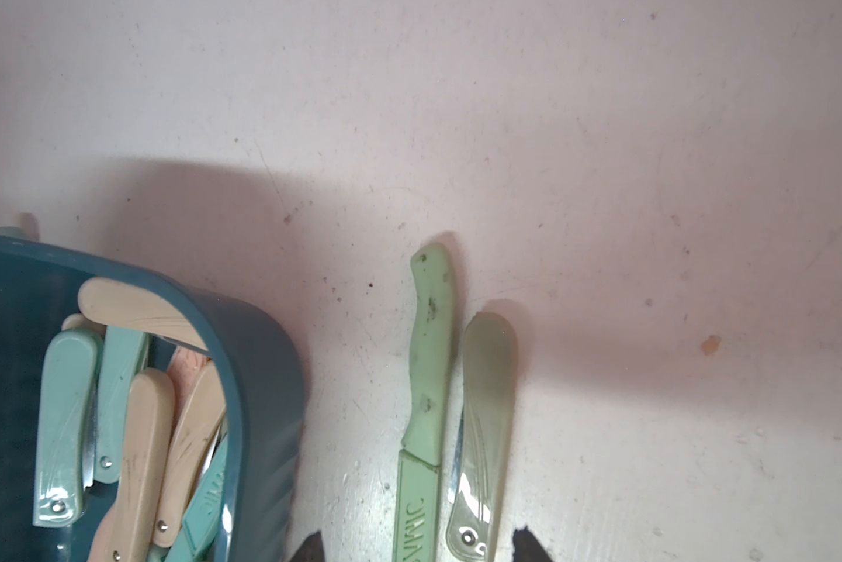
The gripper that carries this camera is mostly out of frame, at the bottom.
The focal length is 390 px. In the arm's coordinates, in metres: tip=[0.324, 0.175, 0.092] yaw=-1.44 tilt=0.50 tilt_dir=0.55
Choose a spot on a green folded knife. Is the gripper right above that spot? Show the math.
Green folded knife: pixel (481, 429)
Going straight down, the gripper lands at: (467, 458)
Offset right in the picture ≈ 0.007 m
Offset up in the picture ≈ 0.012 m
Picture right, in the arm's axes = (cos(yaw), sin(yaw)) = (cos(-1.44), sin(-1.44)) = (0.130, -0.991)
Picture up, in the arm's axes = (-sin(yaw), cos(yaw)) = (0.991, 0.130)
Move = offset right × picture right + offset up × picture up = 0.007 × (0.130, -0.991) + 0.012 × (0.991, 0.130) = (0.013, -0.005) m
Goal = tip + move = (0.324, 0.175) + (0.013, -0.005) = (0.337, 0.170) m
Length of the move = √(0.013² + (-0.005)²) = 0.014 m
Lined up (within 0.02 m)? 0.014 < 0.02, so yes
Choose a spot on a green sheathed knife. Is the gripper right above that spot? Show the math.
Green sheathed knife: pixel (430, 356)
Going straight down, the gripper lands at: (467, 458)
Offset right in the picture ≈ -0.015 m
Offset up in the picture ≈ 0.040 m
Picture right, in the arm's axes = (cos(yaw), sin(yaw)) = (cos(-1.44), sin(-1.44)) = (0.130, -0.991)
Picture up, in the arm's axes = (-sin(yaw), cos(yaw)) = (0.991, 0.130)
Move = offset right × picture right + offset up × picture up = -0.015 × (0.130, -0.991) + 0.040 × (0.991, 0.130) = (0.038, 0.020) m
Goal = tip + move = (0.324, 0.175) + (0.038, 0.020) = (0.362, 0.195) m
Length of the move = √(0.038² + 0.020²) = 0.043 m
Lined up (within 0.02 m)? 0.043 ≥ 0.02, so no
